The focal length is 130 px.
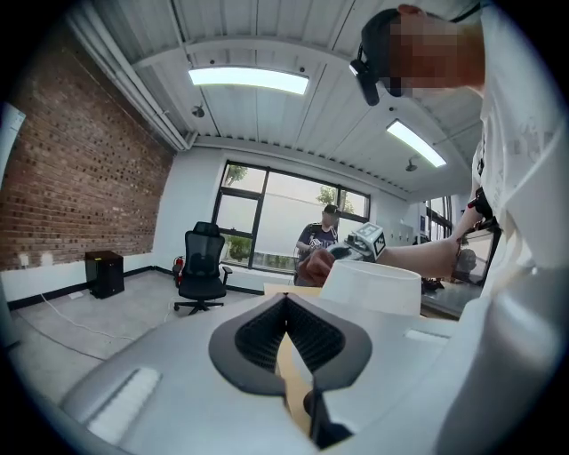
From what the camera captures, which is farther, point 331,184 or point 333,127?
point 331,184

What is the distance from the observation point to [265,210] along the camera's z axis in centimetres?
274.5

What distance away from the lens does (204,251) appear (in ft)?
5.142

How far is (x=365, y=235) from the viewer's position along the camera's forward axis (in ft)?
1.060

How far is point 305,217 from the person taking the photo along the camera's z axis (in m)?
2.862

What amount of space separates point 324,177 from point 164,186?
135.92 inches

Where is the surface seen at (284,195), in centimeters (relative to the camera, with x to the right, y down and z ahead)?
(1.7, -65.5, 283.1)

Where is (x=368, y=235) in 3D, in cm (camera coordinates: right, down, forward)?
(22.2, 2.5, 31.8)

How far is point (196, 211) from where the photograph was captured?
230.8cm

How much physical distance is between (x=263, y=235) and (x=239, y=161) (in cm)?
172.7

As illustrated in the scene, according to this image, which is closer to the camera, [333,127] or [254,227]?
[333,127]

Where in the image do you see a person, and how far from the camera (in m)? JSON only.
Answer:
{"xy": [324, 235], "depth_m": 1.572}

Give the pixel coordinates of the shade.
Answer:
(374, 287)

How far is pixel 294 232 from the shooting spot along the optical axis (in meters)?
2.805

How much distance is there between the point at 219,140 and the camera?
2299 millimetres

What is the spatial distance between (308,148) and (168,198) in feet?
9.814

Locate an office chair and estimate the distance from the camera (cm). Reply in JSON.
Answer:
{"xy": [204, 262], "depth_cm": 155.1}

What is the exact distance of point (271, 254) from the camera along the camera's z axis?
270.9 cm

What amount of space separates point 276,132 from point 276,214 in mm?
1573

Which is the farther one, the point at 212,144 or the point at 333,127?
the point at 212,144
